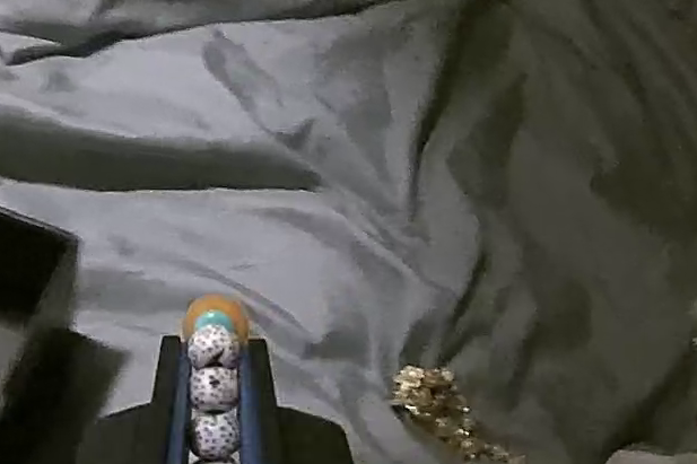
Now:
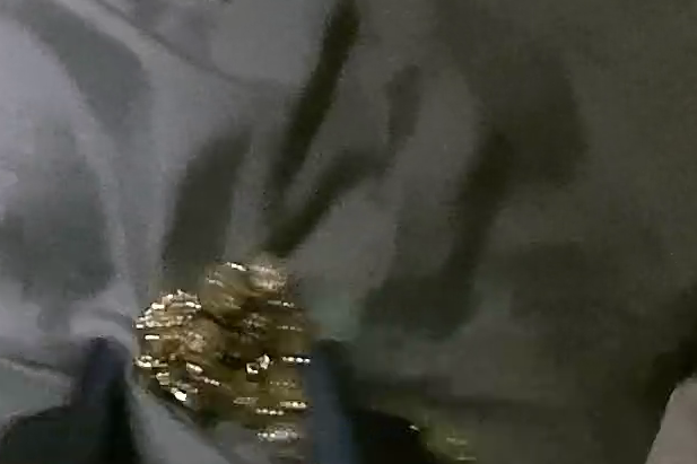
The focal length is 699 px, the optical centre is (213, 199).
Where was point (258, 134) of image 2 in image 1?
[442, 312]
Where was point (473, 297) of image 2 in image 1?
[519, 395]
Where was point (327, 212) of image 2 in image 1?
[461, 350]
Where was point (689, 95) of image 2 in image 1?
[647, 310]
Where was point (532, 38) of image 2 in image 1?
[573, 273]
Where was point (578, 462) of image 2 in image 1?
out of view
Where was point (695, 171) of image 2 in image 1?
[642, 349]
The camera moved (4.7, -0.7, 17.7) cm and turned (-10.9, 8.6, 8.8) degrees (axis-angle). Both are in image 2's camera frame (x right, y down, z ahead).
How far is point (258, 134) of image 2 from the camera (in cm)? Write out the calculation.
Match in image 1: (442, 312)
Lens distortion: too large to triangulate
Depth ≈ 12.5 cm
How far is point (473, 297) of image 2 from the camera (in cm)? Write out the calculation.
Match in image 1: (519, 395)
Lens distortion: too large to triangulate
Depth ≈ 13.3 cm
